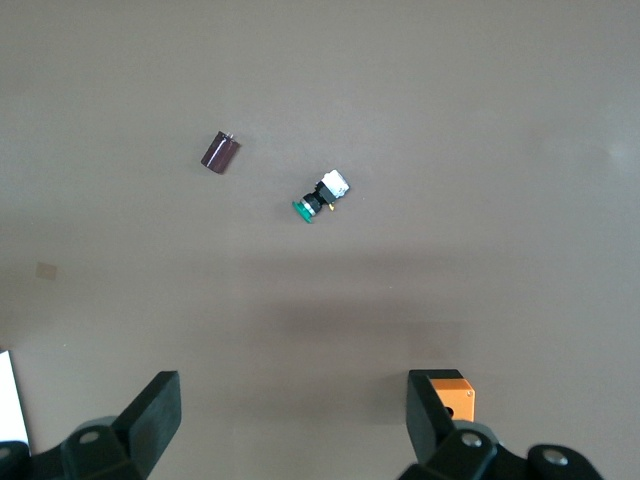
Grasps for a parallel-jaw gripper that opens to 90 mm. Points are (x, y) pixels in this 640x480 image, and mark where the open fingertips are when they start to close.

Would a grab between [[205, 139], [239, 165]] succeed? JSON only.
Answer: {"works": true}

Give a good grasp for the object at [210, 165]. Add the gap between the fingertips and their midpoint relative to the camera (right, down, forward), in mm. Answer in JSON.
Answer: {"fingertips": [[206, 143], [237, 163]], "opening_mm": 50, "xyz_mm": [-141, -123, 540]}

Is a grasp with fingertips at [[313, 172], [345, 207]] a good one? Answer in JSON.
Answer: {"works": true}

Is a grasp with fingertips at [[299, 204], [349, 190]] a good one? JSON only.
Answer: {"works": false, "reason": "finger_hits_object"}

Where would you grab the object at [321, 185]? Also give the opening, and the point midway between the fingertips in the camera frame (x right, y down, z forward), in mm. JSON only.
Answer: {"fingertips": [[308, 181], [337, 215]], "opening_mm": 62, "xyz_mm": [1, -61, 546]}

